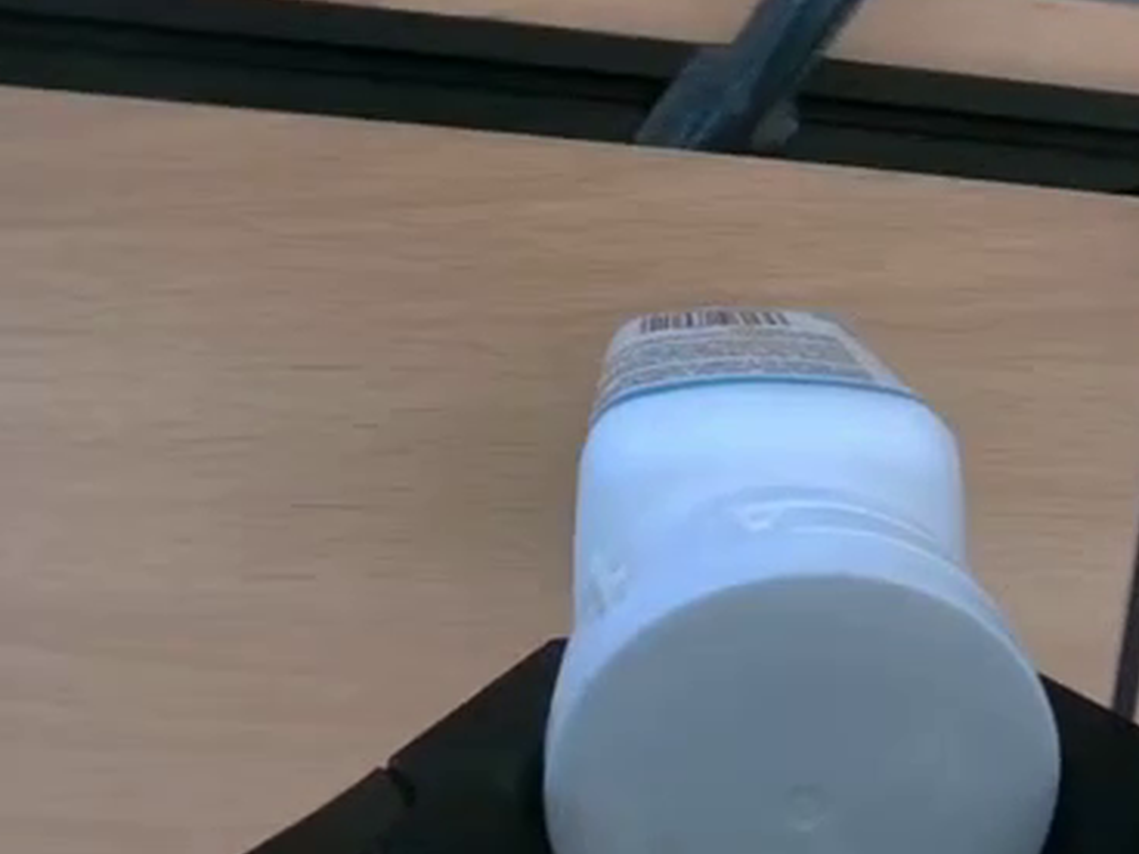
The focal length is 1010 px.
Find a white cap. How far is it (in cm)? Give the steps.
Pixel: (800, 778)
Endpoints: (549, 767), (1056, 767)
Apparent size = 1056 − 549 = 507 px
True size ≈ 3.9 cm
Depth = focal length × true size / apparent size = 1010 × 3.9 / 507 = 7.8 cm
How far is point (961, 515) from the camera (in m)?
0.10
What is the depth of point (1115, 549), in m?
0.17
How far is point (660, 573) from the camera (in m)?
0.08
